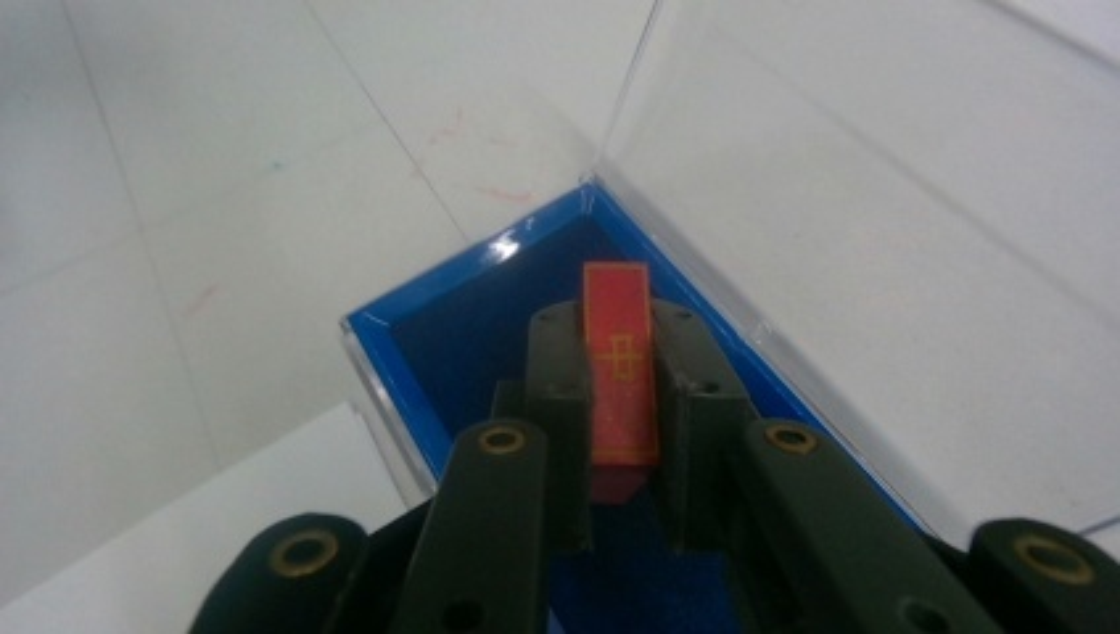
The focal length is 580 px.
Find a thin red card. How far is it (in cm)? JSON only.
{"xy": [616, 363], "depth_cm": 9.2}
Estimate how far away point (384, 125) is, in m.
0.214
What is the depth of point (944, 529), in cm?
13.8
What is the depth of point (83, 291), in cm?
18.5
